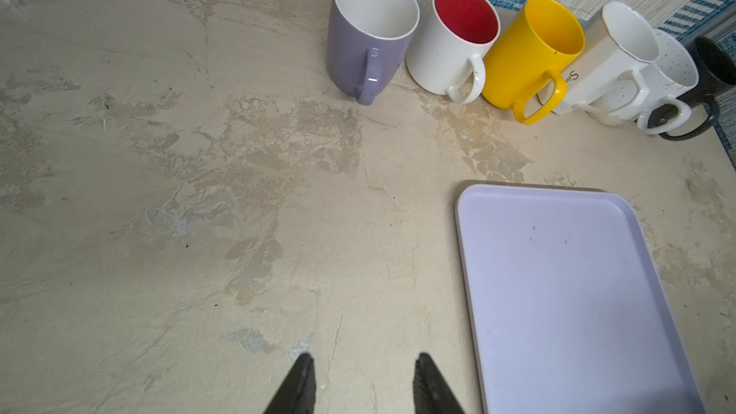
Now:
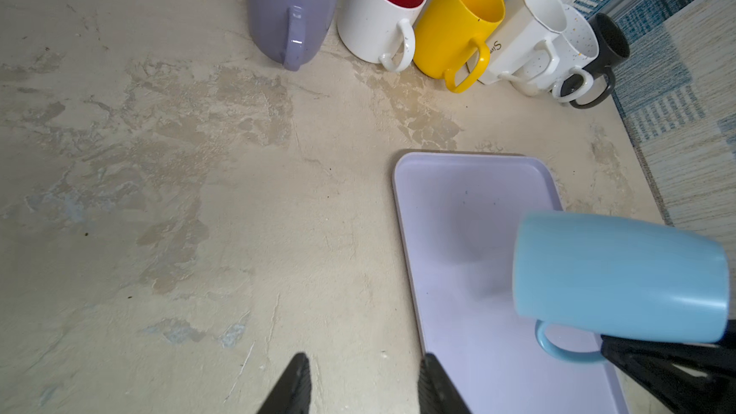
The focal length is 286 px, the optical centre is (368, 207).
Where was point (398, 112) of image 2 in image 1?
[463, 143]
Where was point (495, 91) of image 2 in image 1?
[569, 121]
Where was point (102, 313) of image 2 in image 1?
[193, 317]
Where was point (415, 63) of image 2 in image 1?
[482, 94]
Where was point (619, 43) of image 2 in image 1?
[725, 69]
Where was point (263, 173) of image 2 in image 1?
[332, 199]
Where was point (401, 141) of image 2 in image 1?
[464, 172]
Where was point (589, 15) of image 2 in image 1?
[683, 35]
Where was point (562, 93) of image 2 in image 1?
[650, 124]
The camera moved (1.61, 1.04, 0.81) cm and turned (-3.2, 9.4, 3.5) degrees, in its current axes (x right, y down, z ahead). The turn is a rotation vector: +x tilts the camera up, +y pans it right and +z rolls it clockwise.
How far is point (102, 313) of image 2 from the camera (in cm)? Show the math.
In image 1: (193, 317)
Lens distortion: small
With the camera's turn undone = (193, 317) rotated by (3.2, -9.4, -3.5) degrees = (133, 324)
Disparity in x = 133 - 102 = 31 px
Pixels from centre = 133 - 368 = -235 px
Depth = (focal length × move right - pixels from centre × move ahead) / disparity = (286 × 1.61 - (-235) × 0.81) / 31 = (460.46 - (-190.35)) / 31 = 650.81 / 31 = 21.0 cm
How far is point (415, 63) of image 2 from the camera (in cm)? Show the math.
In image 1: (482, 94)
Lens distortion: small, but non-square pixels can throw off triangulation
Depth ≈ 38.9 cm
